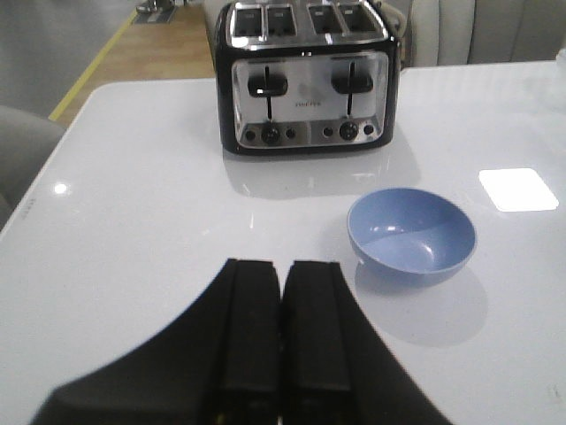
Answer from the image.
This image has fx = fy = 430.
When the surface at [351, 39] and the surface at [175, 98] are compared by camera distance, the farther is the surface at [175, 98].
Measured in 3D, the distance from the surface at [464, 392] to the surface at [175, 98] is 694 mm.
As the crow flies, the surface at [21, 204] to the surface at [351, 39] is 510 mm.
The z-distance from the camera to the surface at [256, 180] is 637 mm.
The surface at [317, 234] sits 545 mm from the camera.
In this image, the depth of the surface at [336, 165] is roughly 659 mm.
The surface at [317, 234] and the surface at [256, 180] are 143 mm apart.
